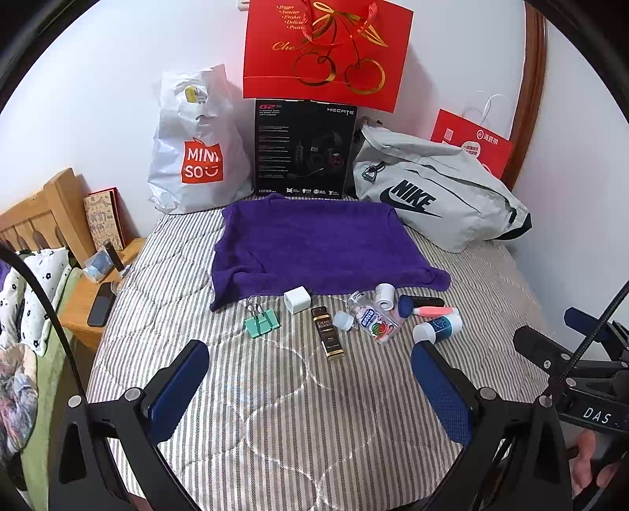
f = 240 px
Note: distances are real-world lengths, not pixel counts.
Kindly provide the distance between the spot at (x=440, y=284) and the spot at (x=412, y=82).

About 49.5 cm

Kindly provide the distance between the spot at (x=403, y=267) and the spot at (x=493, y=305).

About 20.8 cm

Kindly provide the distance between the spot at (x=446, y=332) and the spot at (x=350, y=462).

About 21.3 cm

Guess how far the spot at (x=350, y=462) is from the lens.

About 20.1 cm

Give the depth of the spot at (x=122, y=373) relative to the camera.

About 23.4 cm

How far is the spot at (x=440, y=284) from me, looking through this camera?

About 37.6 cm

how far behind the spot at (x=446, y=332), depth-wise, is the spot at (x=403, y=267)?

About 11.4 cm

